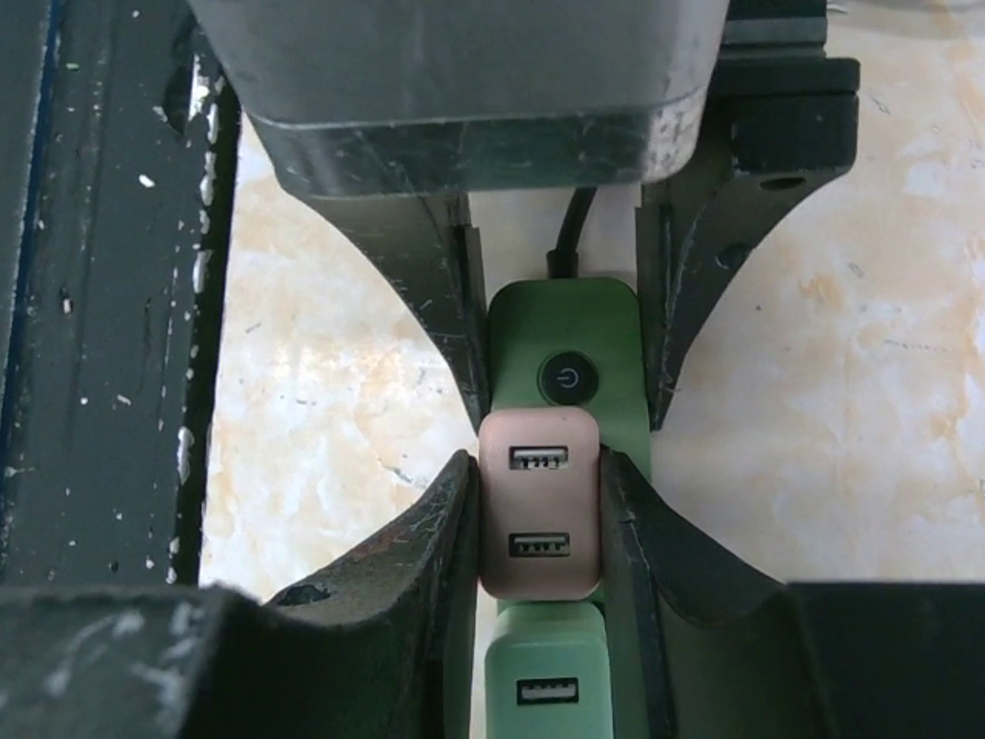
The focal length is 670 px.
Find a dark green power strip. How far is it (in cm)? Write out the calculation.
Pixel: (565, 322)
Edge pixels: (493, 384), (642, 375)
Size in the image = √((642 - 493)² + (384 - 375)²) = 149 px
Actual size ≈ 4.3 cm
Distance = focal length × actual size / size in the image = 670 × 4.3 / 149 = 19.3 cm
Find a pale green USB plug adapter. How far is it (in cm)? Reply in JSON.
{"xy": [547, 655], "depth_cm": 13.6}
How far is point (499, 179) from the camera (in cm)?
6.2
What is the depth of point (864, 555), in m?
0.22
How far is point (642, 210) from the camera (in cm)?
18.7
